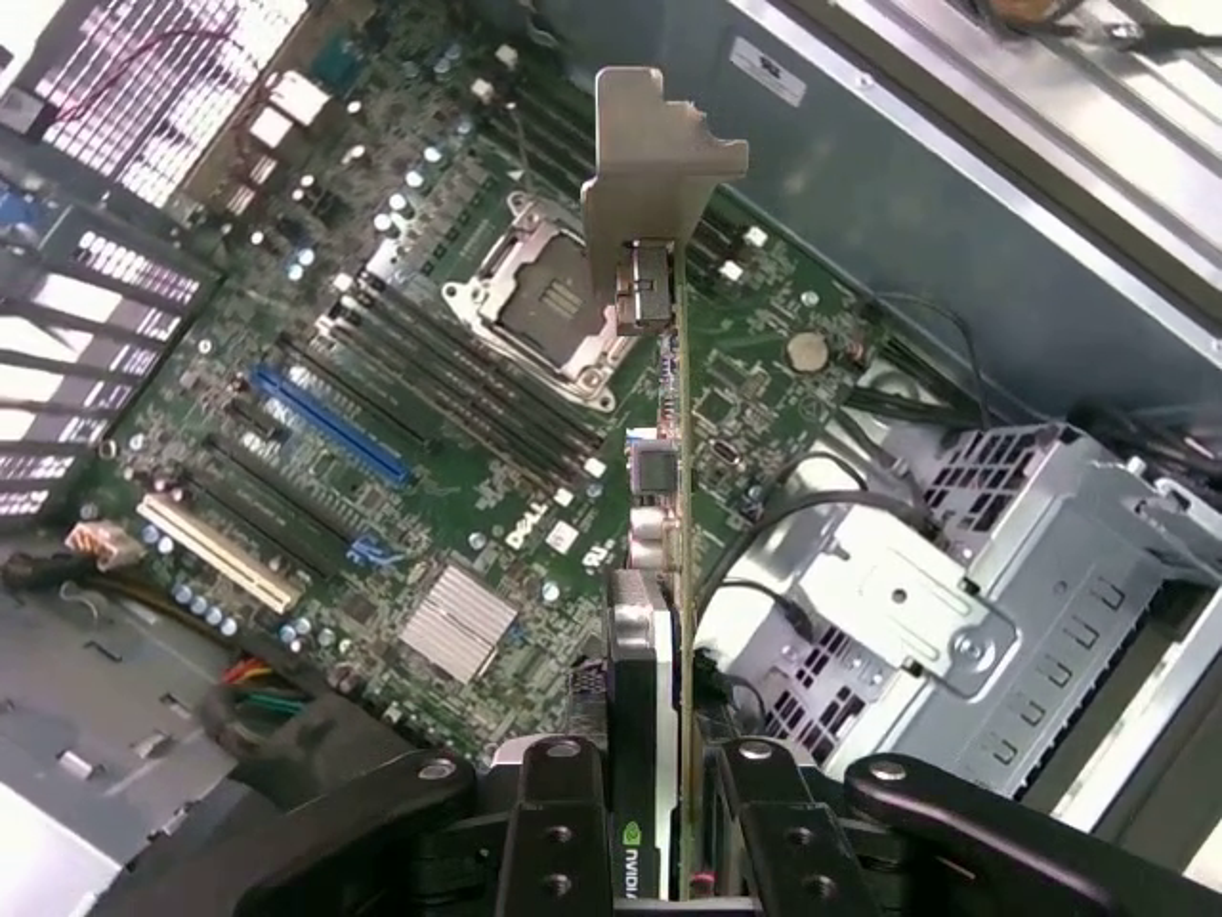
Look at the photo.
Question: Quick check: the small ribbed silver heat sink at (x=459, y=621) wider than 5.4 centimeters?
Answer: no

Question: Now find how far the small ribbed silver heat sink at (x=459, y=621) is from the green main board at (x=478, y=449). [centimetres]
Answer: 8.4

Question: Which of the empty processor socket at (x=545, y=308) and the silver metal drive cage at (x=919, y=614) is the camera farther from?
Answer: empty processor socket

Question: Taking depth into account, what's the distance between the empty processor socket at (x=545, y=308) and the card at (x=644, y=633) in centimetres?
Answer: 25.8

